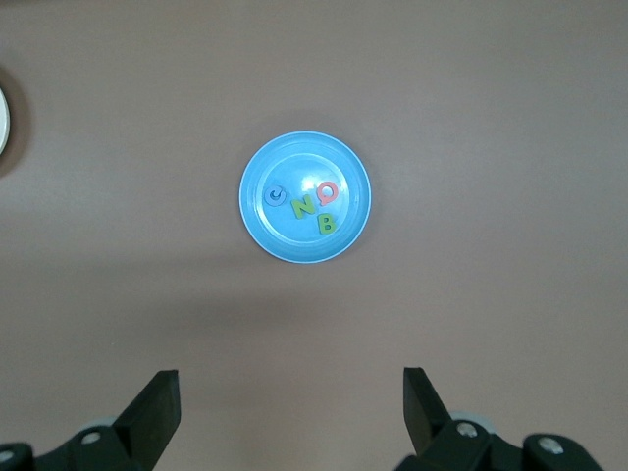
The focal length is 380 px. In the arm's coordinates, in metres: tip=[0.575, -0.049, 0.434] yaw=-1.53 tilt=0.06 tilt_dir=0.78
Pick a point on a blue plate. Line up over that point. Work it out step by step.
Blue plate: at (305, 252)
Where the gripper would land: (318, 257)
Offset right in the image ≈ -0.021 m
Offset up in the image ≈ 0.008 m
Image right, in the arm's axes = (cos(yaw), sin(yaw)) = (cos(-1.53), sin(-1.53)) = (0.041, -0.999)
Image up, in the arm's axes = (-sin(yaw), cos(yaw)) = (0.999, 0.041)
Move = offset right * image right + offset up * image up = -0.021 * (0.041, -0.999) + 0.008 * (0.999, 0.041) = (0.007, 0.021) m
Goal = tip + move = (0.575, -0.049) + (0.007, 0.021) = (0.582, -0.028) m
Distance to move = sqrt(0.007^2 + 0.021^2) = 0.022 m
Lined up to begin with (within 0.02 m)? 0.022 >= 0.02, so no
